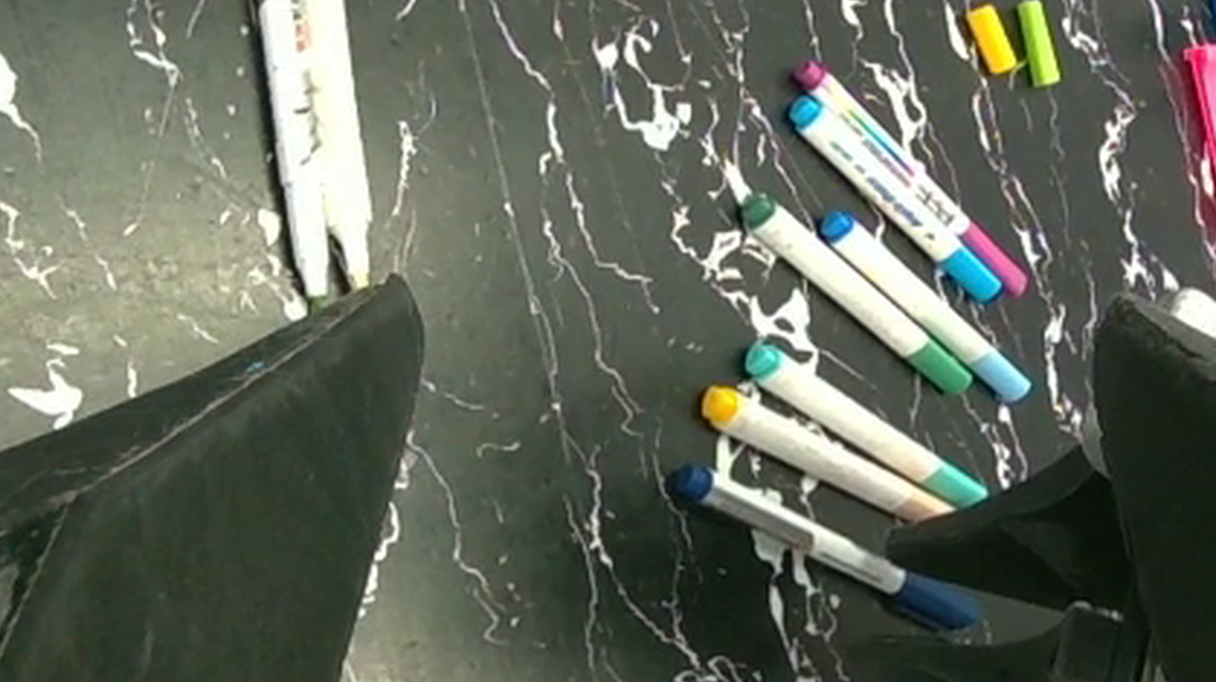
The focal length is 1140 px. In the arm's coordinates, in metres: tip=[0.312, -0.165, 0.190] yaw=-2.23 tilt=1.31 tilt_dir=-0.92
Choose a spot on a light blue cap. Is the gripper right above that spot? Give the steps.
Light blue cap: pixel (1005, 381)
Spot straight below the gripper: (246, 426)
Offset right in the picture: about 0.290 m
Offset up in the picture: about 0.042 m
Picture right, in the arm's axes = (cos(yaw), sin(yaw)) = (cos(-2.23), sin(-2.23)) = (-0.612, -0.790)
Picture up, in the arm's axes = (-sin(yaw), cos(yaw)) = (0.790, -0.612)
Move = offset right * picture right + offset up * picture up = 0.290 * (-0.612, -0.790) + 0.042 * (0.790, -0.612) = (-0.144, -0.255) m
Target = tip + move = (0.312, -0.165) + (-0.144, -0.255) = (0.168, -0.420) m
Distance to move = sqrt((-0.144)^2 + (-0.255)^2) = 0.293 m
Lined up (within 0.02 m)? 0.293 >= 0.02, so no
